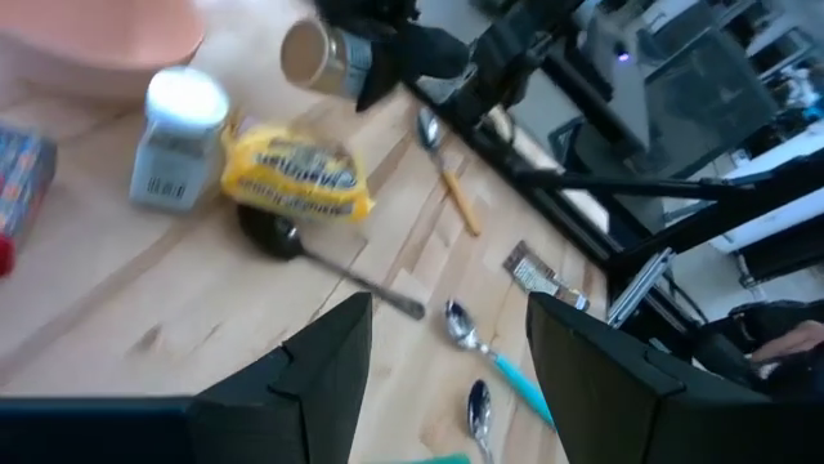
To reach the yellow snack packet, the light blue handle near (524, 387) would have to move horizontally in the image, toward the left.
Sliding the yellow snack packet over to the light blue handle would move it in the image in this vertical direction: down.
